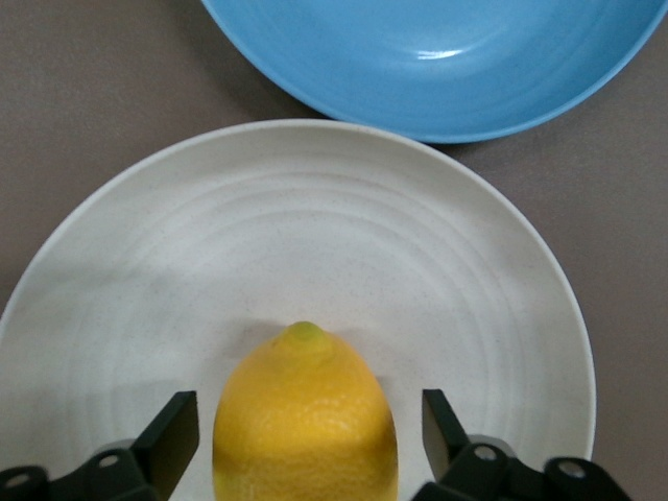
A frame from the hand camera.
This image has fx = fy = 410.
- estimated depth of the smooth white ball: No smooth white ball in view.
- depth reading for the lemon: 117 mm.
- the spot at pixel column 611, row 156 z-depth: 183 mm.
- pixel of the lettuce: Not in view.
